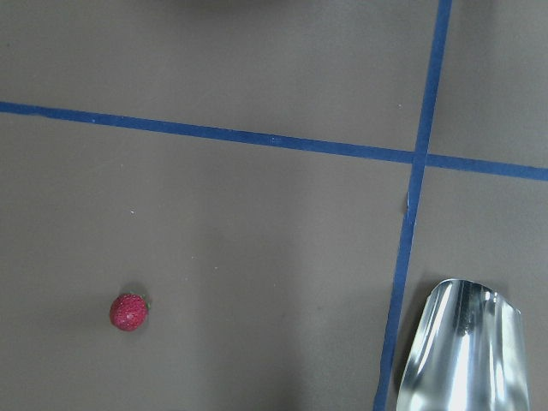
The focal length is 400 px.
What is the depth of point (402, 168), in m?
0.328
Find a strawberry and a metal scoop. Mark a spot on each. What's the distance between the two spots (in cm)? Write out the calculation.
Strawberry: pixel (130, 307), depth ≈ 34.1 cm
Metal scoop: pixel (465, 366), depth ≈ 31.3 cm
Gap in the image plane ≈ 27.8 cm
Depth gap = 34.1 − 31.3 = 2.8 cm
Distance = √(gap in the image plane² + depth gap²) = √(27.8² + 2.8²) = 27.9 cm
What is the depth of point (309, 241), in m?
0.340
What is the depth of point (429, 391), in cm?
31.5
